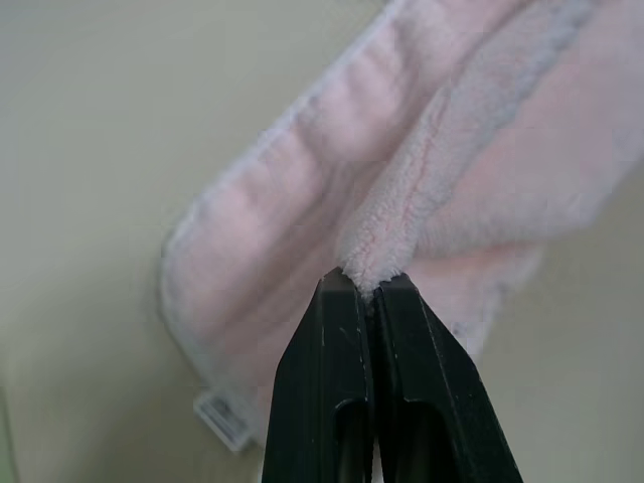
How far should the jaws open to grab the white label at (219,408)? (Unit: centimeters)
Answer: 1.3
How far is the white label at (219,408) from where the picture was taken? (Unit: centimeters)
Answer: 14.2
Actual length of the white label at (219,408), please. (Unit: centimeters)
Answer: 2.3
